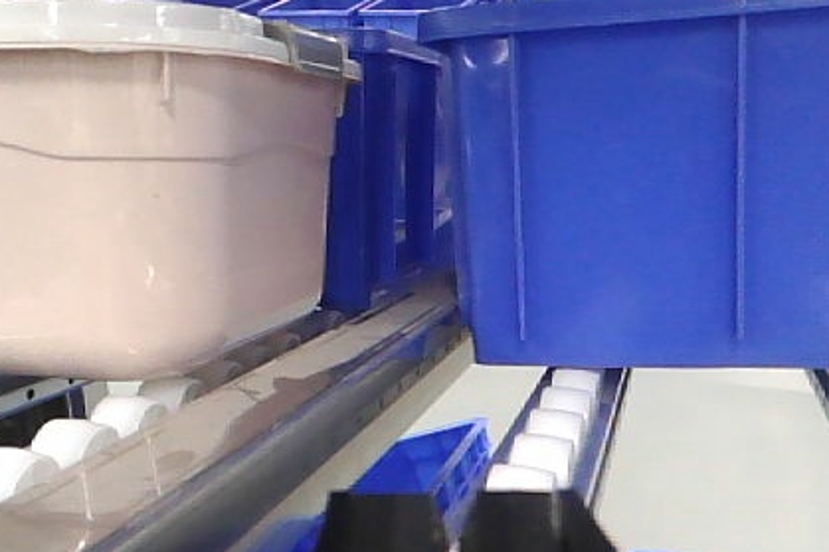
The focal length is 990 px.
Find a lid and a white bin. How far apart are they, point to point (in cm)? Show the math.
Lid: pixel (95, 26), depth ≈ 35.4 cm
White bin: pixel (64, 186), depth ≈ 38.1 cm
Gap in the image plane ≈ 5.9 cm
Depth gap = 38.1 − 35.4 = 2.7 cm
Straight-line distance = √(gap in the image plane² + depth gap²) = √(5.9² + 2.7²) = 6.5 cm
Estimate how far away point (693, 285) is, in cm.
44.9
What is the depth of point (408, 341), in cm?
42.6
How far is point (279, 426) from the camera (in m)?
0.31
